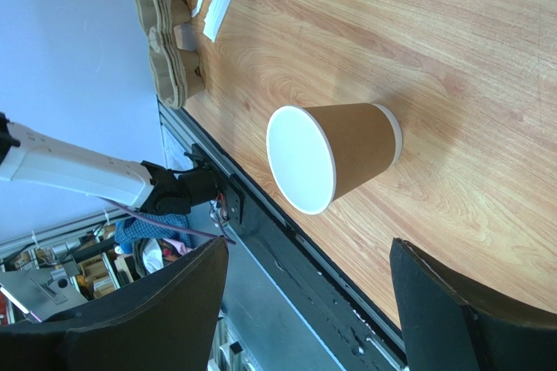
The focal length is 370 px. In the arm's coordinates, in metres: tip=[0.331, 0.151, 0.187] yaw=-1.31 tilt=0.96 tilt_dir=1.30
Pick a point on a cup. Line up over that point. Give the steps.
Cup: pixel (332, 143)
Going straight down, the gripper lands at: (511, 155)
Error right in the picture: about -0.087 m
Error up in the picture: about 0.005 m
Picture right, in the arm's axes = (cos(yaw), sin(yaw)) = (cos(-1.31), sin(-1.31)) = (0.258, -0.966)
Picture up, in the arm's axes = (-sin(yaw), cos(yaw)) = (0.966, 0.258)
Move = error right * picture right + error up * picture up = -0.087 * (0.258, -0.966) + 0.005 * (0.966, 0.258) = (-0.018, 0.085) m
Goal = tip + move = (0.331, 0.151) + (-0.018, 0.085) = (0.313, 0.236) m
Distance to move = sqrt((-0.018)^2 + 0.085^2) = 0.087 m
Lined up to begin with (within 0.02 m)? 0.087 >= 0.02, so no
